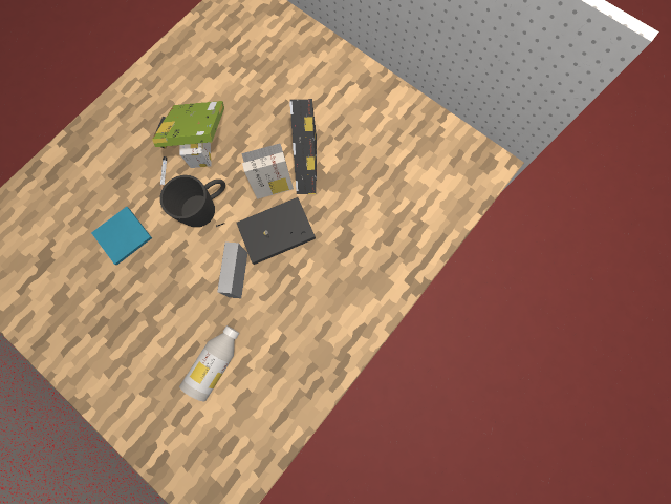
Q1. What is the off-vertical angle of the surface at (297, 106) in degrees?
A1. Around 44°.

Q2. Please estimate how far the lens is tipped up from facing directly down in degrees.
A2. Around 14°.

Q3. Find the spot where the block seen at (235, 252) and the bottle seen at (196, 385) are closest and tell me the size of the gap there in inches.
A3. Around 2.3 inches.

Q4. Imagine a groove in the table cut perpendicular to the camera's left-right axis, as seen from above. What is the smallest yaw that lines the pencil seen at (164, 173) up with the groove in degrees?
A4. Around 4°.

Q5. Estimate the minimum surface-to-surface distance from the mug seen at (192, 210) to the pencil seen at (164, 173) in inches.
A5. Around 2.1 inches.

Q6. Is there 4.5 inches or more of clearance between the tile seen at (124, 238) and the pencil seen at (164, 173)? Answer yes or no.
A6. No.

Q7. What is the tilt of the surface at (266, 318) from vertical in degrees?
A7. Around 90°.

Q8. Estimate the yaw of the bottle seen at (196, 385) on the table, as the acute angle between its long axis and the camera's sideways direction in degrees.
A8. Around 60°.

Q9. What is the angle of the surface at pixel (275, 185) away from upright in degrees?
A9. Around 11°.

